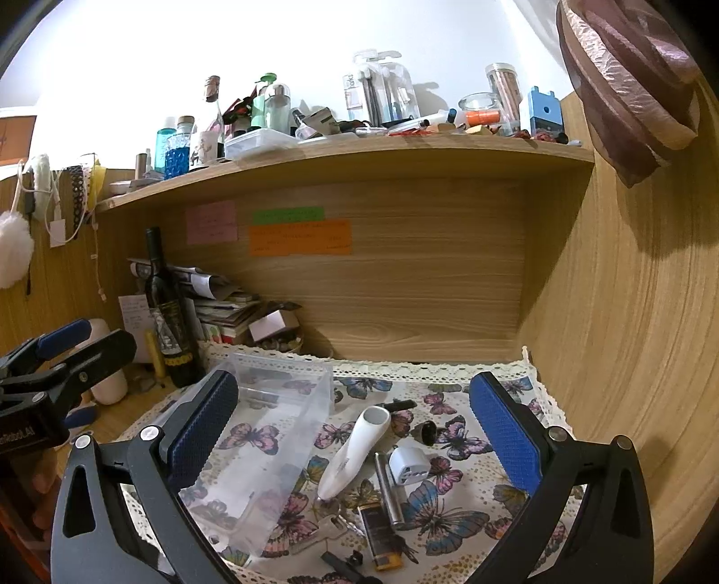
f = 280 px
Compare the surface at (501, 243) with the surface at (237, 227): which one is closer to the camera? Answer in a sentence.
The surface at (501, 243) is the nearer one.
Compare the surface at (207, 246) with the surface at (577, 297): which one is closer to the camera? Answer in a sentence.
The surface at (577, 297) is the nearer one.
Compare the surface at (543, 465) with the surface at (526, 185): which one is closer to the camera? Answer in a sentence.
The surface at (543, 465) is the nearer one.
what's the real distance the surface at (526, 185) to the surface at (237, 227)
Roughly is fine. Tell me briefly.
approx 0.55m
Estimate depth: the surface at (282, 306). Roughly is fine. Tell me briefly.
0.50m, roughly.
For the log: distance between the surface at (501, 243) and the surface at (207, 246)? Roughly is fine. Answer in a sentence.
It comes to 0.59m.
